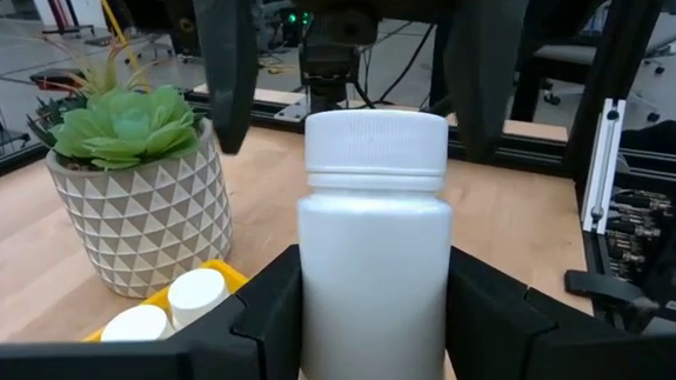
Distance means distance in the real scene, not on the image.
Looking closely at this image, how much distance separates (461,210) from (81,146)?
0.37 m

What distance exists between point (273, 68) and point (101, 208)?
384.4cm

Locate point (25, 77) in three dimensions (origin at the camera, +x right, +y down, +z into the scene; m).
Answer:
(-2.662, -0.960, 3.134)

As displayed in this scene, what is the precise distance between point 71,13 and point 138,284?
503.5 centimetres

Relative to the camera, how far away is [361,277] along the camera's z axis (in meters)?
0.08

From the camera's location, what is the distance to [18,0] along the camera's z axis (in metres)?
4.01

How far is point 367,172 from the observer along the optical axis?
8.1cm

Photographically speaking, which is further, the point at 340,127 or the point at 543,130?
the point at 543,130

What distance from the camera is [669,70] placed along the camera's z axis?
3.41 m

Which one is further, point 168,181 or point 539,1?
point 168,181

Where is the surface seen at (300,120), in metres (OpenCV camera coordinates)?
(-0.062, -0.113, 0.620)

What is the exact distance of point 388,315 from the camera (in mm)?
82

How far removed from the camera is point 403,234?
8.1 centimetres

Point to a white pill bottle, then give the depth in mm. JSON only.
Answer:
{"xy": [373, 244], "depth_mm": 80}

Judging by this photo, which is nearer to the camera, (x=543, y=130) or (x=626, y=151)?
(x=626, y=151)

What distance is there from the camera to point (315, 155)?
8.6cm

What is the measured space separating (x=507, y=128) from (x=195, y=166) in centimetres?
51.0

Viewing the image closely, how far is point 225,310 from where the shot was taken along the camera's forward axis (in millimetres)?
67
